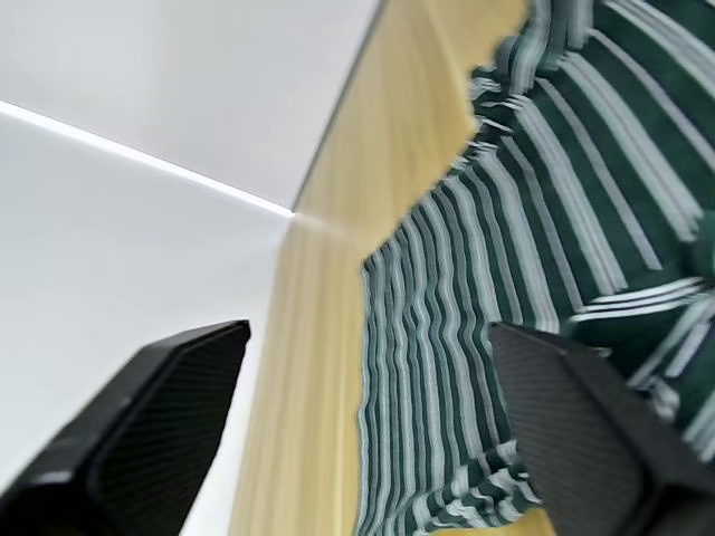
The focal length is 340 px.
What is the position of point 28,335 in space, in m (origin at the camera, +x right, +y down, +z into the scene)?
(-0.576, 0.076, 0.577)

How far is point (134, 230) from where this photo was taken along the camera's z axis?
29.64 inches

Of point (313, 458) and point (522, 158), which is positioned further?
point (313, 458)

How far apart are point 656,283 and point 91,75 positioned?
3.261 feet

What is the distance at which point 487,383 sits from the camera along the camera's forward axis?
202 millimetres

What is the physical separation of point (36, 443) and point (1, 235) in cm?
39.7

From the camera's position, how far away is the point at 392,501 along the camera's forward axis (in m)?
0.253

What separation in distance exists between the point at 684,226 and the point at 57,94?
106.8cm

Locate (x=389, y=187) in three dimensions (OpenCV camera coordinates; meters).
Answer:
(0.032, -0.125, 0.403)

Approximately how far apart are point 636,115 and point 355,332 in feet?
0.960

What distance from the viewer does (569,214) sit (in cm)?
18.4

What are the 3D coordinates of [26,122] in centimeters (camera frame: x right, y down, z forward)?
(-75.1, -37.8, 73.9)

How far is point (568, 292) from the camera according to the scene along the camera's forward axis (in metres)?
0.172

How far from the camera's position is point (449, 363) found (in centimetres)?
23.5

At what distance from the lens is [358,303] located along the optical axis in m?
0.398

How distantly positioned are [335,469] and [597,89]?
36.6 centimetres

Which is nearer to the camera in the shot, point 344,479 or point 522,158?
point 522,158

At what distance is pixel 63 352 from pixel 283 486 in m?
0.468

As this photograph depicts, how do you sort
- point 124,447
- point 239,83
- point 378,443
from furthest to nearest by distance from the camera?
point 239,83 → point 378,443 → point 124,447

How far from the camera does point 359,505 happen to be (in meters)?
0.290

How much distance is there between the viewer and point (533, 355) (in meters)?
0.075

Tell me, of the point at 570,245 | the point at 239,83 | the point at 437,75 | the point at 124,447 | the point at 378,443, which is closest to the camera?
the point at 124,447

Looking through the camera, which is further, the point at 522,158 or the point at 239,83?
the point at 239,83
